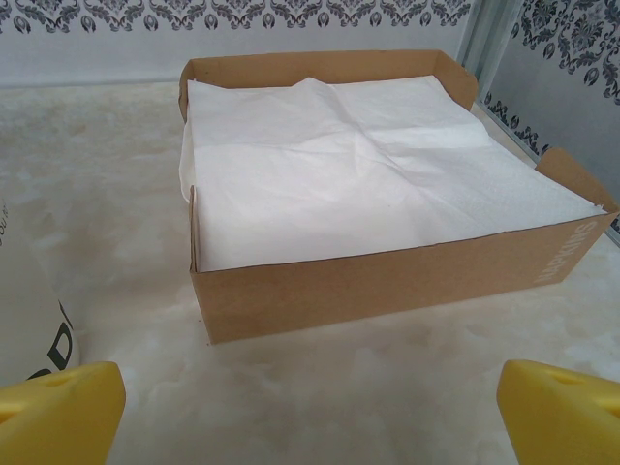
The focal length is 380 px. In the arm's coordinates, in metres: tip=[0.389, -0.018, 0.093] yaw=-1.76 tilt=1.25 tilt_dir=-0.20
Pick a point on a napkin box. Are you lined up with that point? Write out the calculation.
Napkin box: pixel (387, 281)
Going straight down, the gripper lands: below the picture
Gap right in the picture ≈ 0.037 m
Gap up in the picture ≈ 0.071 m
Picture right, in the arm's axes = (cos(yaw), sin(yaw)) = (cos(-1.76), sin(-1.76)) = (-0.188, -0.982)
Picture up, in the arm's axes = (-sin(yaw), cos(yaw)) = (0.982, -0.188)
Move = gap right * picture right + gap up * picture up = 0.037 * (-0.188, -0.982) + 0.071 * (0.982, -0.188) = (0.063, -0.050) m
New position = tip + move = (0.389, -0.018) + (0.063, -0.050) = (0.452, -0.068) m
Distance to move = sqrt(0.063^2 + (-0.050)^2) = 0.080 m
Lined up (within 0.02 m)? 0.080 >= 0.02, so no
